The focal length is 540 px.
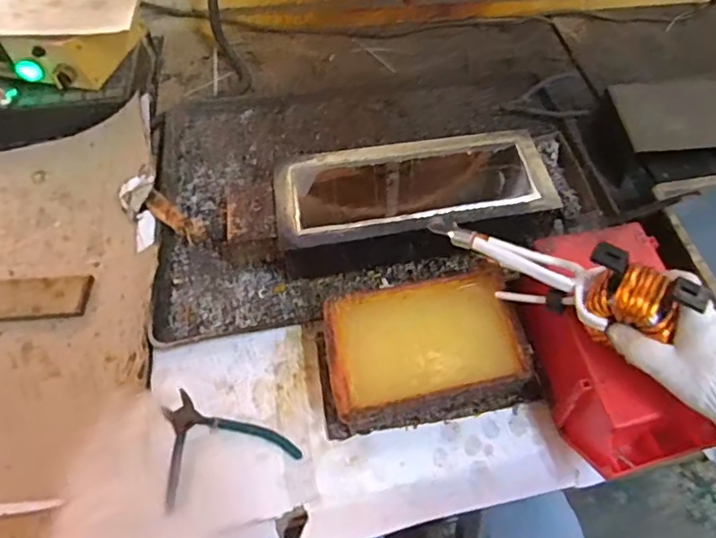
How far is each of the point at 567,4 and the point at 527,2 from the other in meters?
0.094

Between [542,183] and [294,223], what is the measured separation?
1.015ft

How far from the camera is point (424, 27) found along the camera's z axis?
1005 mm

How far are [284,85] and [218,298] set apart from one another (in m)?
0.410

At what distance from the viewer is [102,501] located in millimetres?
396

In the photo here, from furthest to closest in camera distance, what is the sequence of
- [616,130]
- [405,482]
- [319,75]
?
[319,75] → [616,130] → [405,482]

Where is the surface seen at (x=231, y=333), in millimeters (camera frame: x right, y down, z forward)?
(-137, 69, 669)

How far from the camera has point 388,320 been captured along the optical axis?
59.8 centimetres

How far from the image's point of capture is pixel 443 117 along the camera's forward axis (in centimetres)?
85.5

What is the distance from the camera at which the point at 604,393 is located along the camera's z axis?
0.487 m

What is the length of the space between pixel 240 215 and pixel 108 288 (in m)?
0.199

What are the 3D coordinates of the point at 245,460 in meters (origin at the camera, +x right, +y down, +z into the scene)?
(-0.104, 0.183, 0.595)

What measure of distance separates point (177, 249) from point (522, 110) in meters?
0.533

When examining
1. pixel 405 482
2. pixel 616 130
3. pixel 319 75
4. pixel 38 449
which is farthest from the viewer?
pixel 319 75

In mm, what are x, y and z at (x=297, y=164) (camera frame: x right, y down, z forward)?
(-72, -132, 687)

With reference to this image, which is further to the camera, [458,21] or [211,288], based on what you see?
[458,21]

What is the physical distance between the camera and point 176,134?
0.841 meters

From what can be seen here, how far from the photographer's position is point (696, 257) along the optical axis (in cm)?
62.2

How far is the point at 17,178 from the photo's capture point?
838 mm

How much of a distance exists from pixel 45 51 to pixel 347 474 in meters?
0.686

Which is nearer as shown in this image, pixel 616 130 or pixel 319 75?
pixel 616 130

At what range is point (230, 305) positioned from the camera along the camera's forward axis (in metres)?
0.689

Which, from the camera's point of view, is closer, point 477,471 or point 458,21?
point 477,471
